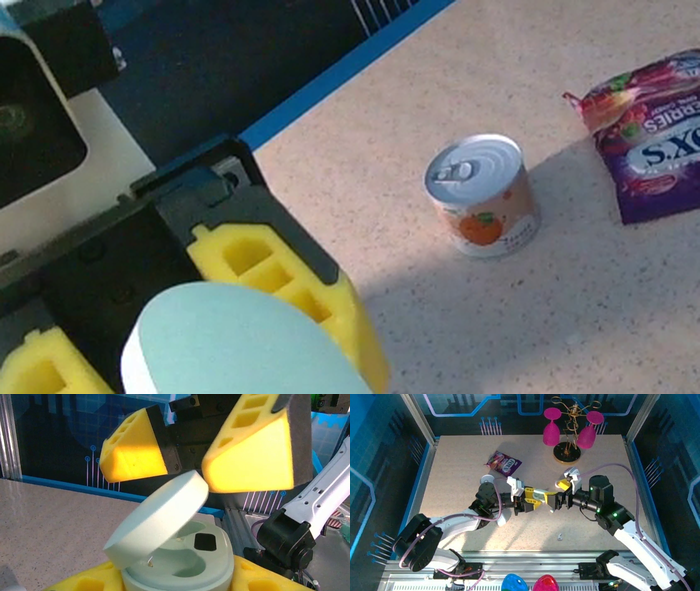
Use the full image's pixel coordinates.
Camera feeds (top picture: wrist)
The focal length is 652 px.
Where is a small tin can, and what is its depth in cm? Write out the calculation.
Position in the image: (478, 193)
Endpoints: (462, 139), (502, 255)
Apparent size = √((502 − 462)² + (255 − 139)²) = 123 px
True size ≈ 9.4 cm
Distance = focal length × true size ÷ apparent size = 652 × 9.4 ÷ 123 = 49.8 cm
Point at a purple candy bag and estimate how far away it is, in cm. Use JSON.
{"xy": [692, 137], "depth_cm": 46.5}
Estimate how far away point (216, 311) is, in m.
0.12
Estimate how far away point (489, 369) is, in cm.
43.0
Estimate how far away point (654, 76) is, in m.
0.52
